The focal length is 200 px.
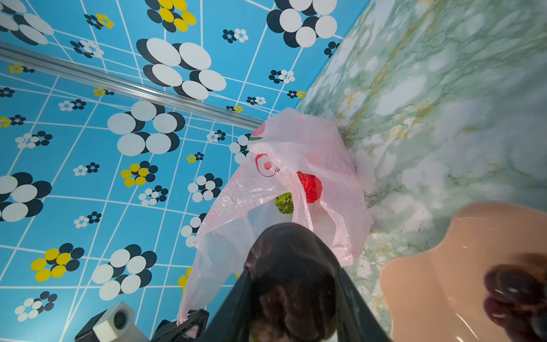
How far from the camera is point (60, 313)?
1.920 feet

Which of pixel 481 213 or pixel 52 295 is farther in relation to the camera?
pixel 52 295

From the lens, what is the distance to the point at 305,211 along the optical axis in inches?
10.99

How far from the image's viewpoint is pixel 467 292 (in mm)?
150

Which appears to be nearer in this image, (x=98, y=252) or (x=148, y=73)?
(x=98, y=252)

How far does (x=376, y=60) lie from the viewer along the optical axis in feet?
1.125

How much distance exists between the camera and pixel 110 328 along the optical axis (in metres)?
0.267

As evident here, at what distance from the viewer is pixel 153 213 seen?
706mm

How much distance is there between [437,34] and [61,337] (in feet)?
3.247

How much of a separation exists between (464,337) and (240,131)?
2.781 feet

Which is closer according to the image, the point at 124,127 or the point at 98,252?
the point at 98,252

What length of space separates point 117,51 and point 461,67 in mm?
857

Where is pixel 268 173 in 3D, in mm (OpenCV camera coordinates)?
(-6, 4, 397)

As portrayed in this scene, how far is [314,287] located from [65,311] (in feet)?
2.643

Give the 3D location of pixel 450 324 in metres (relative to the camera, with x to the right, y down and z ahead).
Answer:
(0.151, 0.123, 0.160)

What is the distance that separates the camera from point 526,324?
0.350 feet

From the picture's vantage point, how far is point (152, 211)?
2.322ft
